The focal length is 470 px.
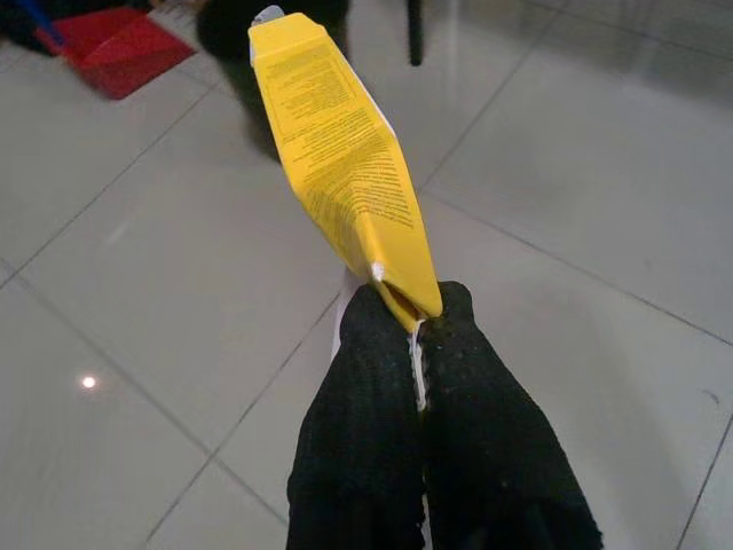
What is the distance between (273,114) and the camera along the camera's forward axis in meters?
0.150

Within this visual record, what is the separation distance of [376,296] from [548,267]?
0.691m

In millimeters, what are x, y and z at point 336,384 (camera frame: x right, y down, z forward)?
(-5, 16, 67)

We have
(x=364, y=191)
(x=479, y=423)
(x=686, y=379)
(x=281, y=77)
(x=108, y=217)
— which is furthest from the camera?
(x=108, y=217)

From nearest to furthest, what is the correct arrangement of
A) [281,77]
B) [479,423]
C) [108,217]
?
1. [479,423]
2. [281,77]
3. [108,217]

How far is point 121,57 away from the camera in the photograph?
1.061m

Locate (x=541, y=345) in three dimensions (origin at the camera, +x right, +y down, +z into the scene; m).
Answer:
(0.245, 0.099, 0.658)

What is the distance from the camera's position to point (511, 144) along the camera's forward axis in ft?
2.735

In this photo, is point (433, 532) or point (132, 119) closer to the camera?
point (433, 532)

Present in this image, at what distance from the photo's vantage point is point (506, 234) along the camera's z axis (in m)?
0.757

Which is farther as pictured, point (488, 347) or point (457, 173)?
point (457, 173)

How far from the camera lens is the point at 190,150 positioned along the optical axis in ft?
3.013

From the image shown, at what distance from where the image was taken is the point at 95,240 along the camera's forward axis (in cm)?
85.9

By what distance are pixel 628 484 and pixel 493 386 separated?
0.639 meters

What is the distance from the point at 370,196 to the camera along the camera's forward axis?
111mm

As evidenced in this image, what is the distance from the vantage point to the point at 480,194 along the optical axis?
2.615ft

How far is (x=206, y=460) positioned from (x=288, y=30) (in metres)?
0.627

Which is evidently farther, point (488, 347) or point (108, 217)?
point (108, 217)

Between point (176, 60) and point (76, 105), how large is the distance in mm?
242

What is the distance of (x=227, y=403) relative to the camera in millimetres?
686

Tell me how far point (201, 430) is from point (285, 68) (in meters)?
0.631

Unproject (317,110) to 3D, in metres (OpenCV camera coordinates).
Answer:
(-0.016, -0.052, 0.146)
